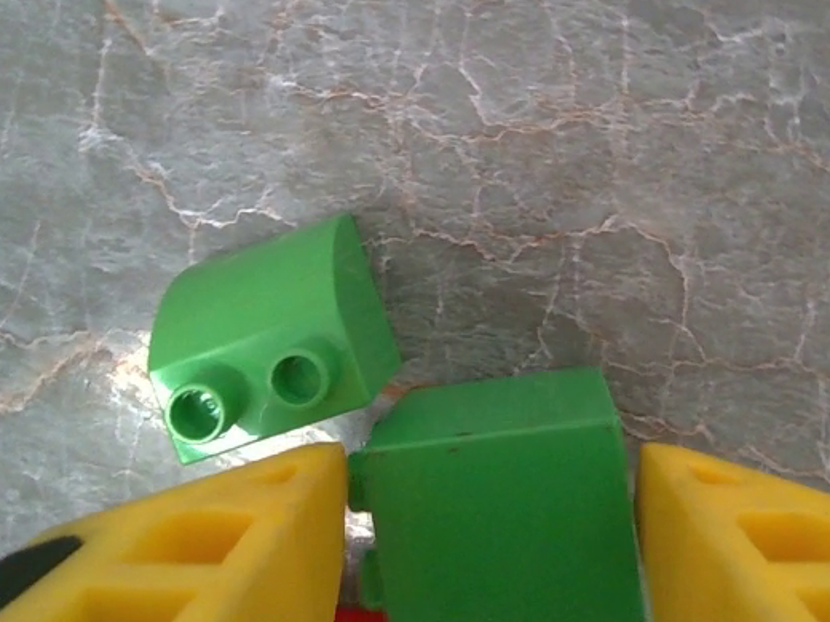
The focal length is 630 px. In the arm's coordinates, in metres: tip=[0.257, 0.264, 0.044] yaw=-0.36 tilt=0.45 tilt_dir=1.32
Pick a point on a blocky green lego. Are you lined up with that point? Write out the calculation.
Blocky green lego: at (495, 501)
Spot straight below the gripper: (495, 473)
Offset right in the picture ≈ 0.001 m
Offset up in the picture ≈ -0.002 m
Picture right, in the arm's axes = (cos(yaw), sin(yaw)) = (cos(-0.36), sin(-0.36)) = (0.936, -0.352)
Picture up, in the arm's axes = (-sin(yaw), cos(yaw)) = (0.352, 0.936)
Move = offset right × picture right + offset up × picture up = 0.001 × (0.936, -0.352) + (-0.002) × (0.352, 0.936) = (0.000, -0.002) m
Goal = tip + move = (0.257, 0.264) + (0.000, -0.002) = (0.257, 0.262) m
Length of the move = √(0.000² + (-0.002)²) = 0.002 m
Lined up (within 0.02 m)? 0.002 < 0.02, so yes
